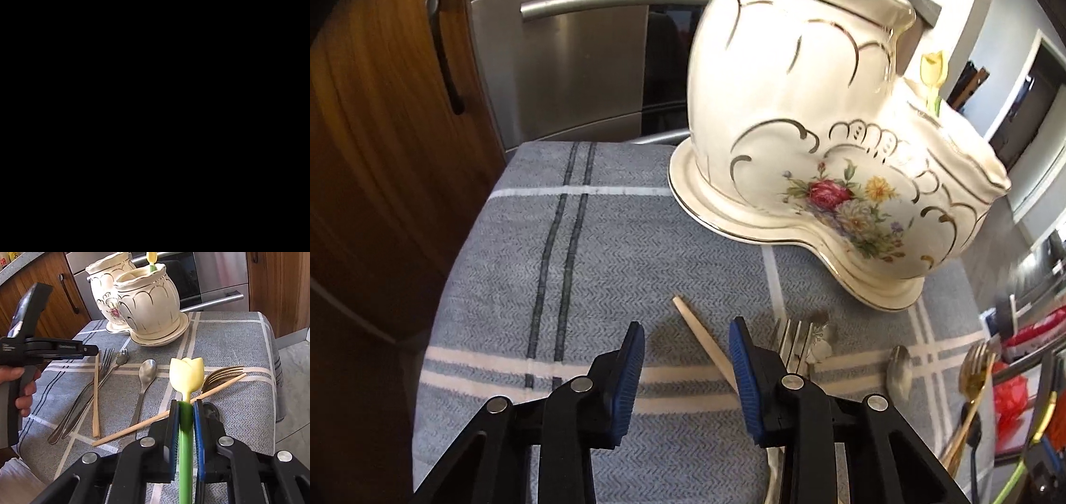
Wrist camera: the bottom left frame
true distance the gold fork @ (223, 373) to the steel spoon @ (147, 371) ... 0.10 metres.
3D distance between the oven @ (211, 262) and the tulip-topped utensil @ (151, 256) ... 0.38 metres.
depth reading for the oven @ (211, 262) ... 0.51 metres.
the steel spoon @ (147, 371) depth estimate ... 0.25 metres.
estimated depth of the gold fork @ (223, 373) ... 0.20 metres.
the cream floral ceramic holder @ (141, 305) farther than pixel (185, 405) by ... 0.12 metres.
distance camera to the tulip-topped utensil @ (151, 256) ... 0.24 metres.
